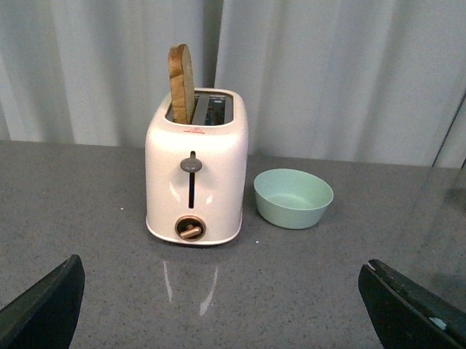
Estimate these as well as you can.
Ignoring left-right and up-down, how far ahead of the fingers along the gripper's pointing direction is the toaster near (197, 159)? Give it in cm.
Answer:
27.7
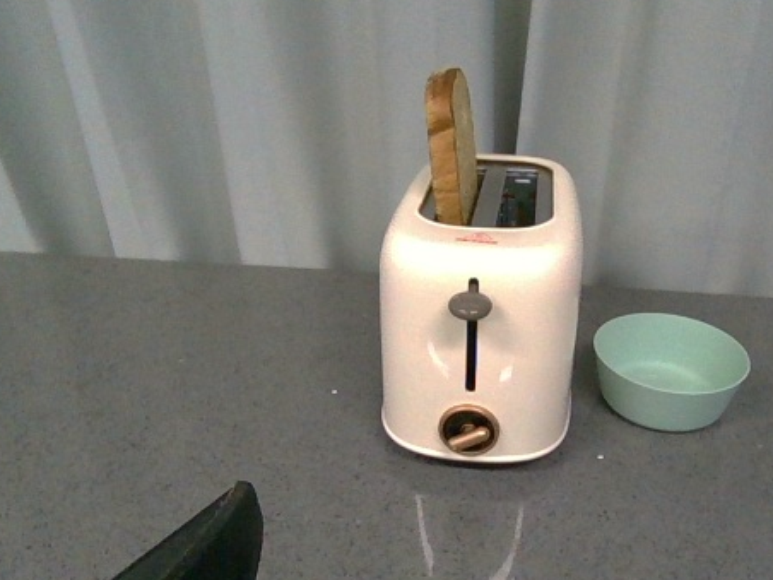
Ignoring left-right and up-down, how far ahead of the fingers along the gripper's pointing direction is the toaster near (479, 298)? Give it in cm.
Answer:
27.2
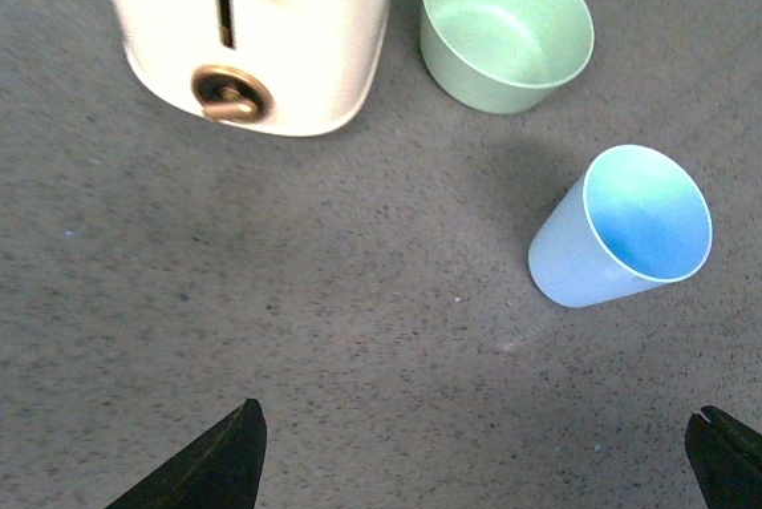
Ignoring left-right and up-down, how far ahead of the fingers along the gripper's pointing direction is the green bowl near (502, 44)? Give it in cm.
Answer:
35.5
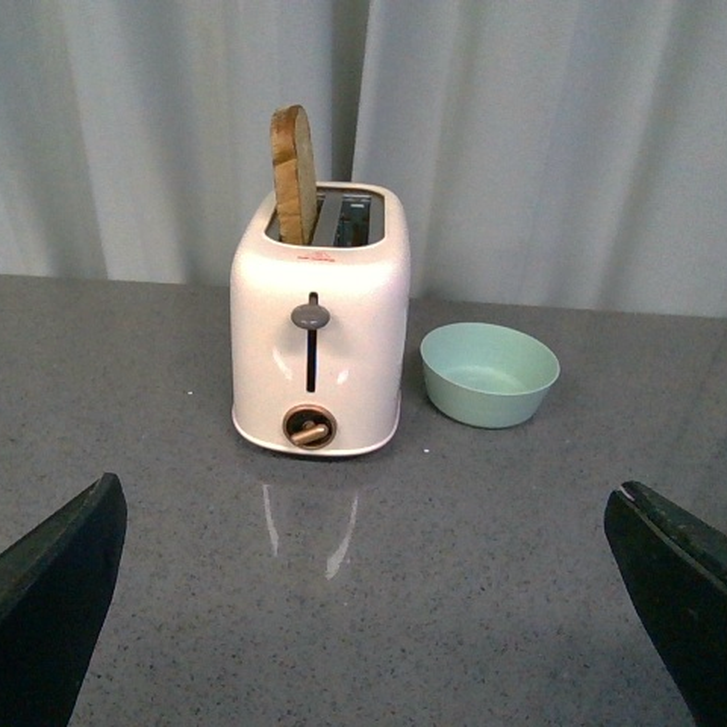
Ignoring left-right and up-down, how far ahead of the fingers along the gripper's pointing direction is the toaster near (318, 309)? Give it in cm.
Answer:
27.1
